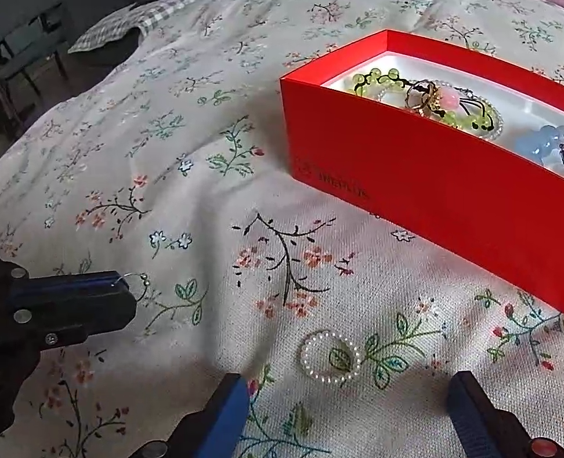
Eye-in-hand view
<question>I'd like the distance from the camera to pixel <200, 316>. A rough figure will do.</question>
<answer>About 5 in.</answer>
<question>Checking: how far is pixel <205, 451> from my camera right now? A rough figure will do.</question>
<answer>About 3 in.</answer>
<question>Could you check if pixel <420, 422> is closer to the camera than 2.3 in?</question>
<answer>No.</answer>
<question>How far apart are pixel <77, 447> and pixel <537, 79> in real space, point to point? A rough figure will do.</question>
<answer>About 11 in.</answer>
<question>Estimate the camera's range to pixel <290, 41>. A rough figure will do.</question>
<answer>About 13 in.</answer>
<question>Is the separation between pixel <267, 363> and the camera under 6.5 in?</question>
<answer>Yes.</answer>
